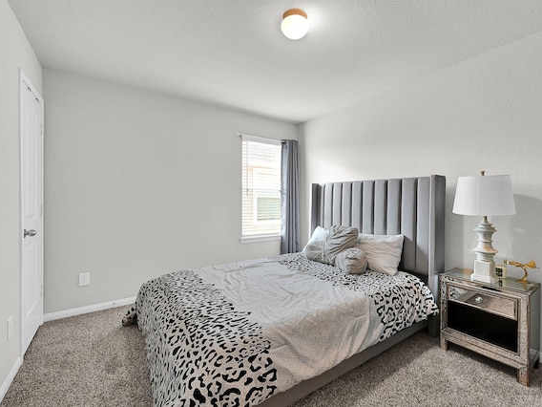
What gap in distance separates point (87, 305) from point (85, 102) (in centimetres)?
219

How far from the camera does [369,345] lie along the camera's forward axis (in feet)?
6.15

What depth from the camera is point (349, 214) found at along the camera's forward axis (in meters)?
3.34

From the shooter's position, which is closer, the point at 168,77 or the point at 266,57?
the point at 266,57

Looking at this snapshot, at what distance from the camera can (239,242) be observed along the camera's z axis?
157 inches

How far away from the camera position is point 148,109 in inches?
131

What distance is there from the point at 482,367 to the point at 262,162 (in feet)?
11.2

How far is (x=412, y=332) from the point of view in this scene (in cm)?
236

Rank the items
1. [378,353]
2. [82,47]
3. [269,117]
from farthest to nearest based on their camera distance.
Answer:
[269,117]
[82,47]
[378,353]

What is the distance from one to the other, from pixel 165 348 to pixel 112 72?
274 cm

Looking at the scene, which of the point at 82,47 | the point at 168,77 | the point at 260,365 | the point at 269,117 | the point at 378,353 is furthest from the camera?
the point at 269,117

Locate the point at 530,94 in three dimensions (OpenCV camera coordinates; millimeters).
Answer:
(2087, -880, 2077)

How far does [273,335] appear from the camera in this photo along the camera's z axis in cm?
150

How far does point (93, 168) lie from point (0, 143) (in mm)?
1283

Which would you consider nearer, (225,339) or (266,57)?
(225,339)

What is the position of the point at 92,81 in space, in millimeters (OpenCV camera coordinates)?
(-1939, -1325, 3052)

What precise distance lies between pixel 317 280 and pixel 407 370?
910 millimetres

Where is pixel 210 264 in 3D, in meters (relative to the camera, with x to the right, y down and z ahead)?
(-0.82, 0.83, 3.76)

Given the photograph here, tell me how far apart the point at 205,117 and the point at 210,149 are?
17.1 inches

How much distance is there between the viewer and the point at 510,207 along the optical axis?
1.87 meters

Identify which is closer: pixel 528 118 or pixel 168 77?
pixel 528 118

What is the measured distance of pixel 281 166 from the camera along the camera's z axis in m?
4.40

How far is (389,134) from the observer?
3144 millimetres
